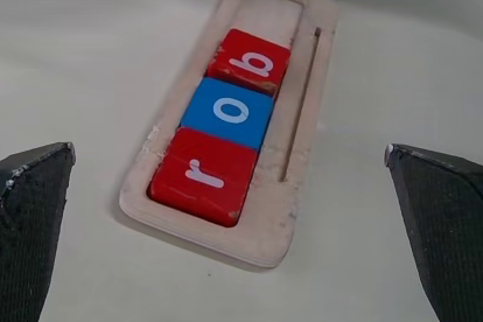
(1) I want to know how far the wooden tray is from the camera. (Unit: centimetres)
Solution: 24.7 centimeters.
(2) Edge to edge, how wide is the blue tile located at <229, 112> (centimetres)?
Solution: 3.1 centimeters.
(3) Please report the distance between the lens and the blue tile located at <229, 112>. (Unit: centimetres)
Solution: 18.4 centimeters.
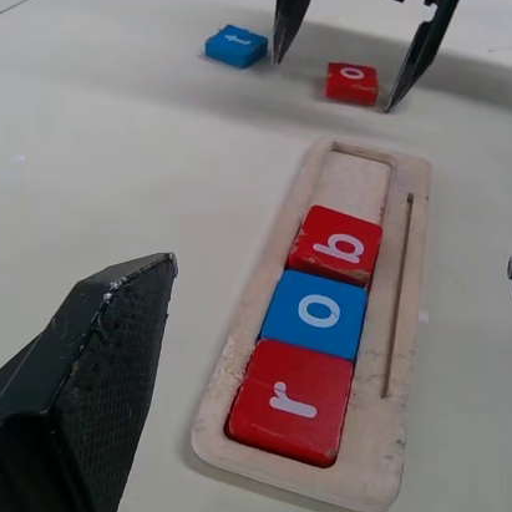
(4) I want to know how far the blue tile located at <317, 312> is from the camera. (Unit: centimetres)
Solution: 16.8 centimeters.
(5) Edge to edge, how wide is the wooden tray (centimetres)?
Solution: 6.2 centimeters.
(6) Please report the distance between the lens and the wooden tray. (Unit: centimetres)
Solution: 23.5 centimeters.
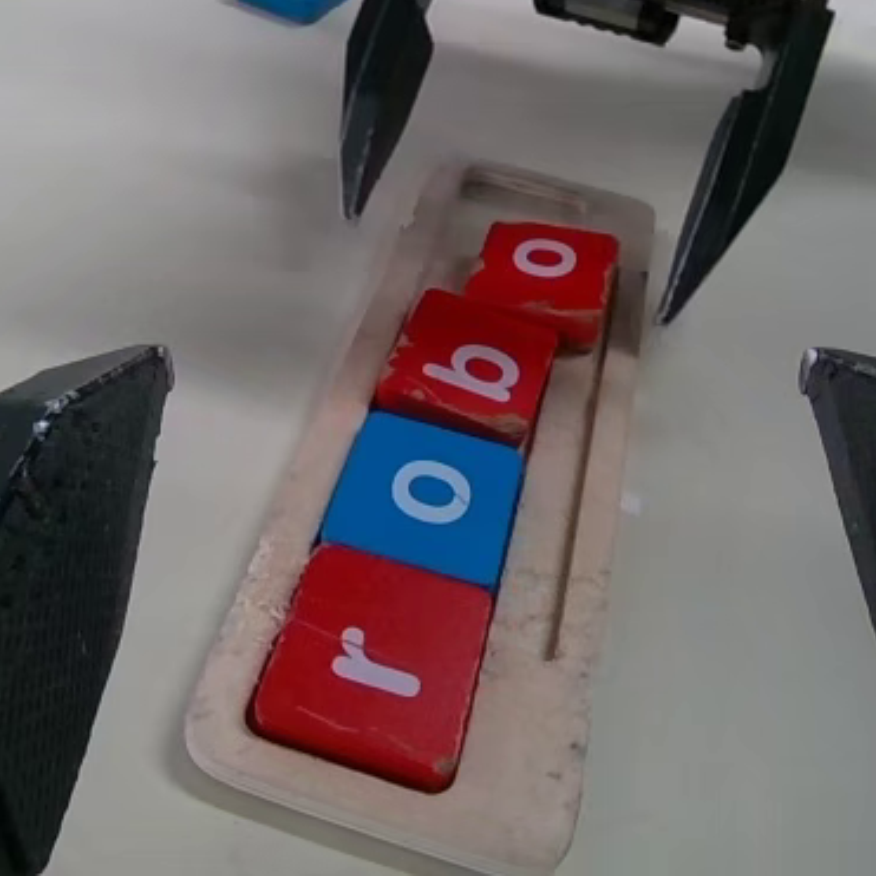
(7) I want to know how far the blue tile located at <428, 497> is from the camera. (Unit: centimetres)
Solution: 16.9 centimeters.
(8) Please report the distance between the lens and the wooden tray. (Unit: centimetres)
Solution: 13.5 centimeters.
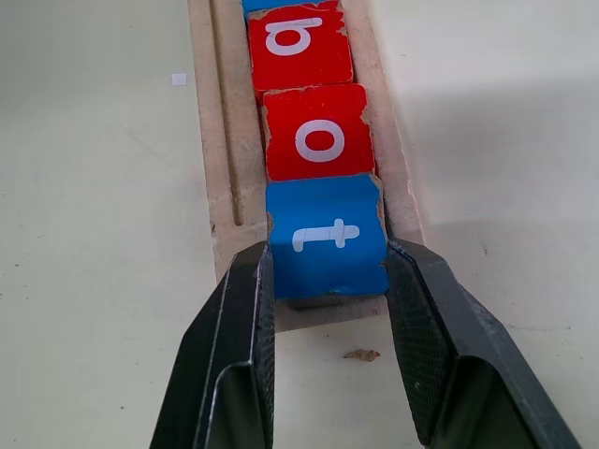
(9) I want to know how far the blue tile located at <335, 256> is from the camera. (Unit: centimetres)
Solution: 9.2 centimeters.
